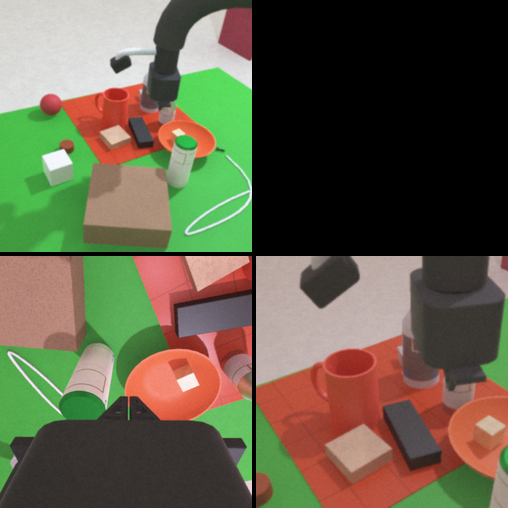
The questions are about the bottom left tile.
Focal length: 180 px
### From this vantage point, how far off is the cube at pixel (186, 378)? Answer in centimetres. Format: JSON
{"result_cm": 29.5}

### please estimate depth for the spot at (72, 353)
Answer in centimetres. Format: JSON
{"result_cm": 31.7}

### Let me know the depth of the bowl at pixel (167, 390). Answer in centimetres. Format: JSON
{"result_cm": 35.1}

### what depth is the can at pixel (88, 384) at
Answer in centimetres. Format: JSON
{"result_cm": 20.9}

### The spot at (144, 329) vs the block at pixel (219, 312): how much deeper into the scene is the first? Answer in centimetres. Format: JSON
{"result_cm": 4.4}

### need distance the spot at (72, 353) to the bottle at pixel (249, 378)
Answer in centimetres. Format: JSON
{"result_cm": 27.2}

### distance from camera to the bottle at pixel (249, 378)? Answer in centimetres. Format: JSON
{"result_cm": 24.9}

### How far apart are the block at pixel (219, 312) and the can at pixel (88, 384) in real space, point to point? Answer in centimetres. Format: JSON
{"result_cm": 19.8}

